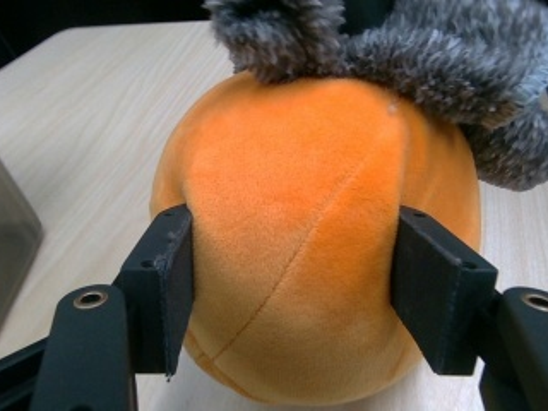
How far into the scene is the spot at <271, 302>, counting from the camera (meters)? 0.079 m
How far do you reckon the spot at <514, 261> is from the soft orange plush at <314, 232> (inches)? 6.2 in
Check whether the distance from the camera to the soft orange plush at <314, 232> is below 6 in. yes
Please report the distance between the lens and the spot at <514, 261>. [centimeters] 18.9 cm
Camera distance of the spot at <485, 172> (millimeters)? 135 mm
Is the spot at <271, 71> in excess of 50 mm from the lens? yes
